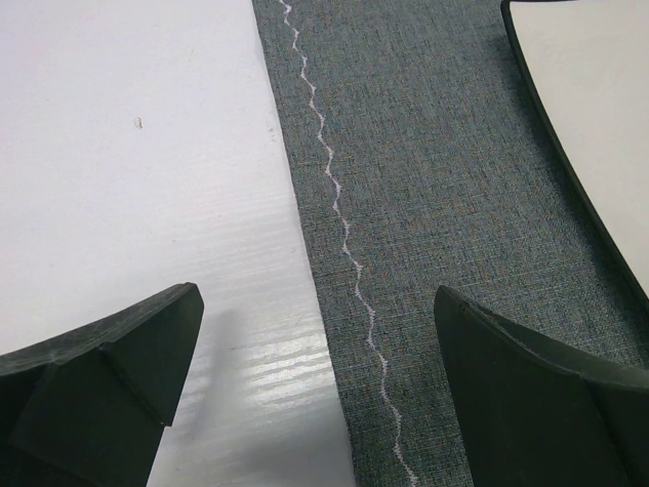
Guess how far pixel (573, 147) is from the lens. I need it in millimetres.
around 198 mm

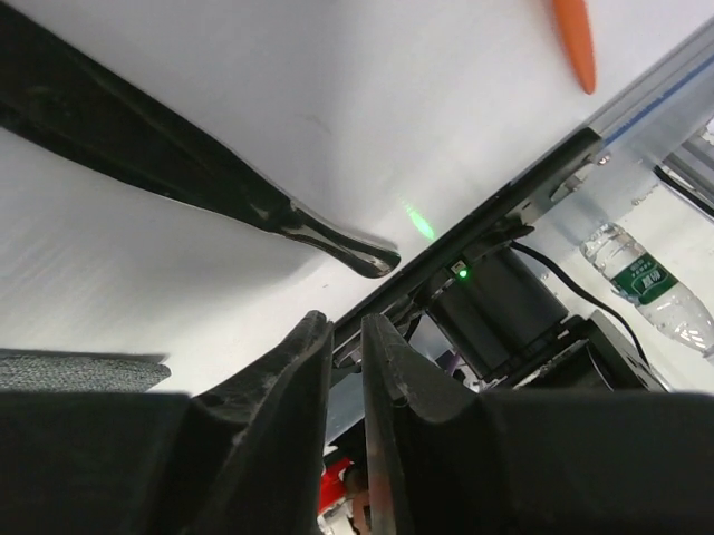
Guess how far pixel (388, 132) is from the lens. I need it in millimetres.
around 119 mm

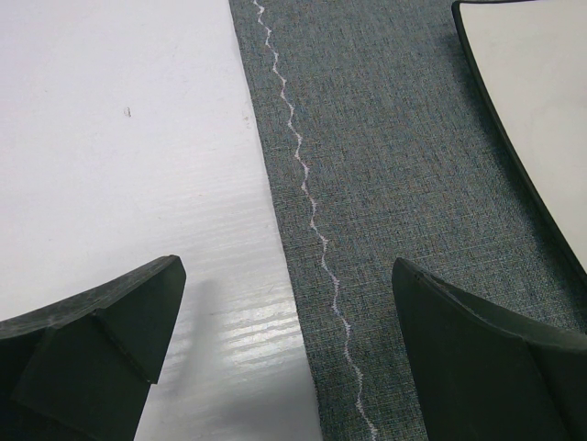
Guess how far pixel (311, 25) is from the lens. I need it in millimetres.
around 243 mm

